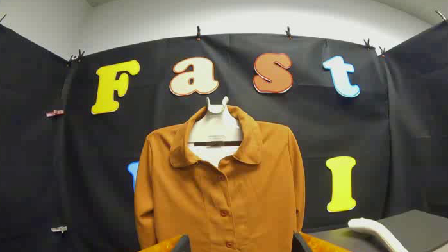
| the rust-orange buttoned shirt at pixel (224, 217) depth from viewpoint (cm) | 44.7 |
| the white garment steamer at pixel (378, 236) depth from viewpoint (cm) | 34.9 |
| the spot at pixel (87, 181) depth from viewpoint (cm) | 97.4 |
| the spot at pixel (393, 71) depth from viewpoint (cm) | 97.7 |
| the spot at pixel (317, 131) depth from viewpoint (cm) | 96.9 |
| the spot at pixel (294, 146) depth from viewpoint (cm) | 52.0 |
